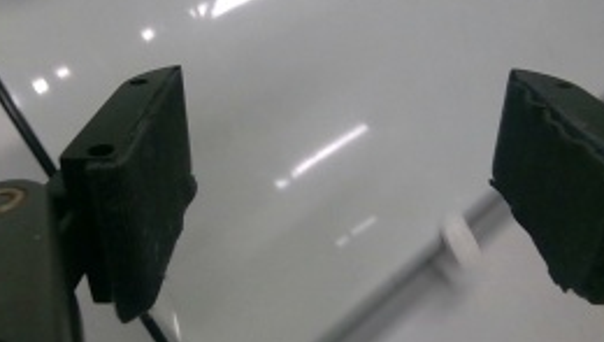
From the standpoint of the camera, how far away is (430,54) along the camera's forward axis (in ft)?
0.683

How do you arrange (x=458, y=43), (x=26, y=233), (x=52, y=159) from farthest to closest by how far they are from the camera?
(x=458, y=43), (x=52, y=159), (x=26, y=233)

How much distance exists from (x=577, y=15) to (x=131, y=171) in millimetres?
251

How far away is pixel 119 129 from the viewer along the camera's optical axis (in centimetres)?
8.5

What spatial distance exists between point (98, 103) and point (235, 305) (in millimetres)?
79

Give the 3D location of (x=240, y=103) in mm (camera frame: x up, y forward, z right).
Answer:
(23, 172, -21)

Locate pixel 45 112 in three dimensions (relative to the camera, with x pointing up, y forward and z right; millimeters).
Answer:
(17, 147, -74)

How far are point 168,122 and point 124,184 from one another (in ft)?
0.074

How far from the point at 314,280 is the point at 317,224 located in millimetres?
20

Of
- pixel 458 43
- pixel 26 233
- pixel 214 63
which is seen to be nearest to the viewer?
pixel 26 233

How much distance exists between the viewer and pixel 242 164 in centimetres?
17.2

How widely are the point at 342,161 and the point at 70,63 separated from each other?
0.318 feet

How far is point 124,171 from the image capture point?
0.077 metres

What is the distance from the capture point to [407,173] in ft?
0.662

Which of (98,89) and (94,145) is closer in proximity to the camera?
(94,145)

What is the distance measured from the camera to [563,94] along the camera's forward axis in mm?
96

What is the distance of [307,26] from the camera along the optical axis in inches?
7.22

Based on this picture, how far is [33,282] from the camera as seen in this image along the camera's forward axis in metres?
0.062

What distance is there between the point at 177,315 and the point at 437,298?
0.120 m

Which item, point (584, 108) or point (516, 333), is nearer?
point (584, 108)

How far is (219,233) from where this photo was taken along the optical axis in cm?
16.9

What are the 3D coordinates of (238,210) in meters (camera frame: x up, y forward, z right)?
(-0.013, 0.172, -0.021)

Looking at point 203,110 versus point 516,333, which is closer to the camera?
point 203,110
